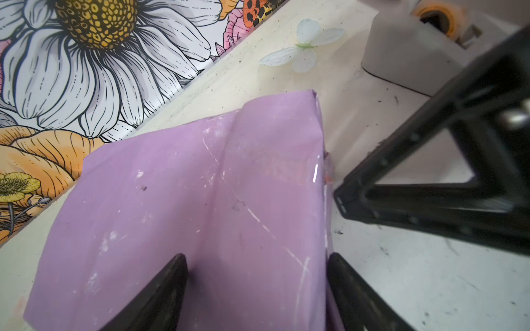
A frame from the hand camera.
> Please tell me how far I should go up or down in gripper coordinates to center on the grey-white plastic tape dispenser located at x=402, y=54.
Up: 91 millimeters.
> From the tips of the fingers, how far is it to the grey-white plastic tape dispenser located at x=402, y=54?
207 millimeters.
